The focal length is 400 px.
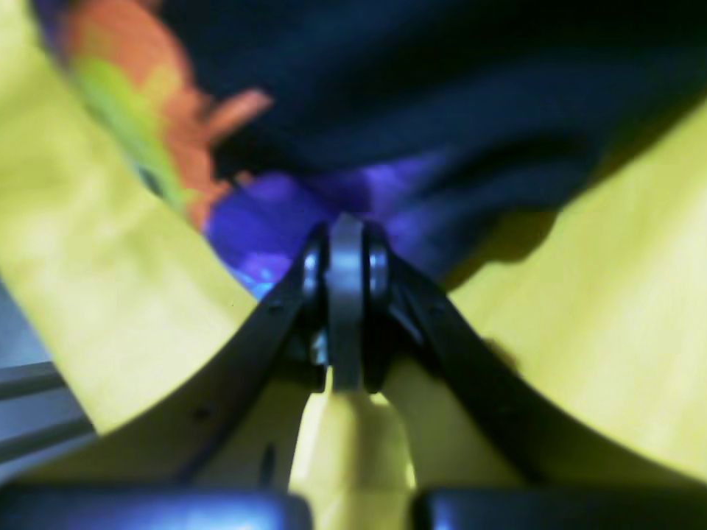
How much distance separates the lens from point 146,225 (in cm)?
17.8

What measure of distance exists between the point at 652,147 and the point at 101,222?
0.227m

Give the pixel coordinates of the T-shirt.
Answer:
[432, 81]

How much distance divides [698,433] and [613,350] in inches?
1.45

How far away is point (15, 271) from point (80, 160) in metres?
0.061

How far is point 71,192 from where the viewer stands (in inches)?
7.36

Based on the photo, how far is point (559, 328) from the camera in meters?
0.147

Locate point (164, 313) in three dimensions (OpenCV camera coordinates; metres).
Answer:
(-0.079, 0.021, 0.170)

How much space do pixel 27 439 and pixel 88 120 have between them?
0.142 m

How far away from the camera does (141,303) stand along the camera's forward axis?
6.78 inches

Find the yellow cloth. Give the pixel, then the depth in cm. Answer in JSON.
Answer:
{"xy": [653, 258], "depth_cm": 14.2}

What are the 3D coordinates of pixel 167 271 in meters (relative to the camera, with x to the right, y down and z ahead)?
(-0.080, 0.003, 0.173)

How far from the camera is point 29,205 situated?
19.1cm

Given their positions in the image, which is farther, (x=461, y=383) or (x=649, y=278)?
(x=649, y=278)

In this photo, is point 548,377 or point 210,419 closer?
point 210,419

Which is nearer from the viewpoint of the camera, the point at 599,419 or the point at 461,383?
the point at 461,383

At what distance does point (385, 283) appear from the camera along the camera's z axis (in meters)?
0.092

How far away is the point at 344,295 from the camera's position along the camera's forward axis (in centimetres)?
9.2

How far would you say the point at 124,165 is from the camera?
184 millimetres
